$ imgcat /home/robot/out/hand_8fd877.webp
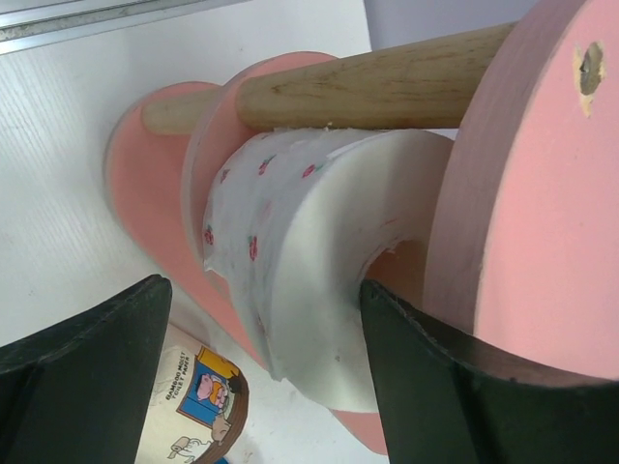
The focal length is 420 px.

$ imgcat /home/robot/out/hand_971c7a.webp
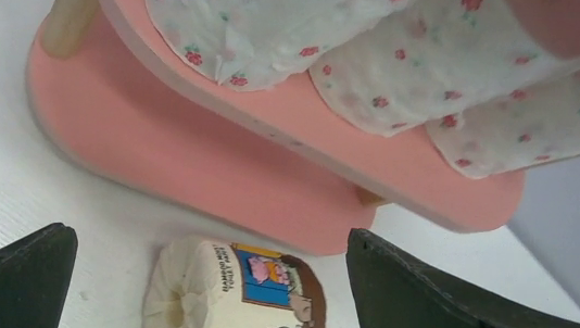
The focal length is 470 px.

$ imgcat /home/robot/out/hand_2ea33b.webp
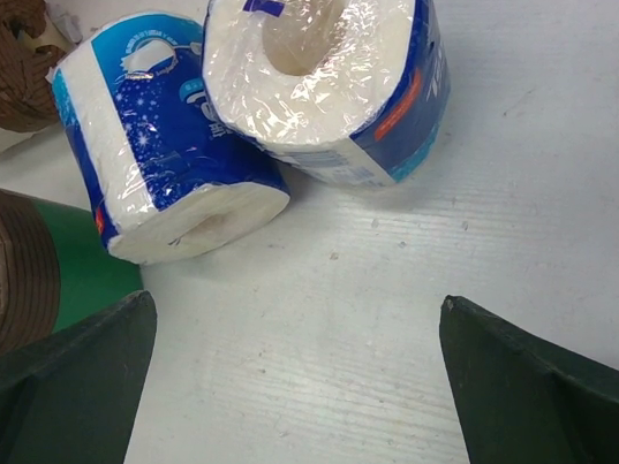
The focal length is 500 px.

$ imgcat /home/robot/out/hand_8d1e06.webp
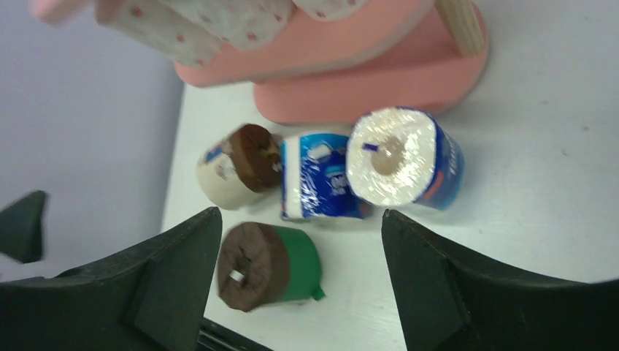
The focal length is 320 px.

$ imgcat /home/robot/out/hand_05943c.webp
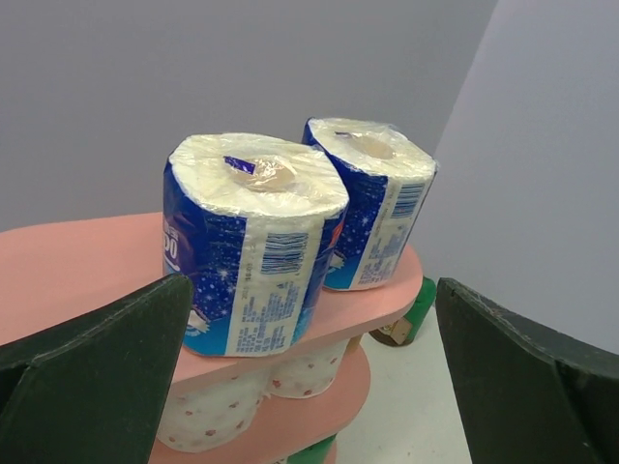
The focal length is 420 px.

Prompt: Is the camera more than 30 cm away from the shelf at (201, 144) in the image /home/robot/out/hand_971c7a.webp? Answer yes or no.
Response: yes

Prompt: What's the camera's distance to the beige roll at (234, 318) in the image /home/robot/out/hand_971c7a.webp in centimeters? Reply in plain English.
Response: About 32.1 cm from the camera.

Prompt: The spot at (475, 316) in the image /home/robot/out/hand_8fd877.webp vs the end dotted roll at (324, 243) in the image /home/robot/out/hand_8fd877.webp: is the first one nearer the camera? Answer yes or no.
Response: yes

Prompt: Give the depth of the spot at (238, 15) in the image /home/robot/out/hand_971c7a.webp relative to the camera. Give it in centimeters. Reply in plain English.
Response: The depth is 20.9 cm.

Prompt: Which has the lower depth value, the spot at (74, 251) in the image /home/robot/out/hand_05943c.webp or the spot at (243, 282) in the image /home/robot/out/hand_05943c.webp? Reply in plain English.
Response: The spot at (243, 282) in the image /home/robot/out/hand_05943c.webp is closest.

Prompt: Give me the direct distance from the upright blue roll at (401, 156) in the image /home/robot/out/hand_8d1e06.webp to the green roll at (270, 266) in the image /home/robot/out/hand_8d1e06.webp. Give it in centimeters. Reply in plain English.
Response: They're about 20.7 cm apart.

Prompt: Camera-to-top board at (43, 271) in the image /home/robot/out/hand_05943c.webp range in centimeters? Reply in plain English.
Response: Somewhere near 29.9 cm.

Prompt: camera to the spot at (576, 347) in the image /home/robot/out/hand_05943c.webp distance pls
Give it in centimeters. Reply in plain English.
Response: I'd estimate 8.2 cm.

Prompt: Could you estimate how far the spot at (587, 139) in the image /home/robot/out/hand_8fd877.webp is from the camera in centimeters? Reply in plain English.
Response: Close to 12.5 cm.

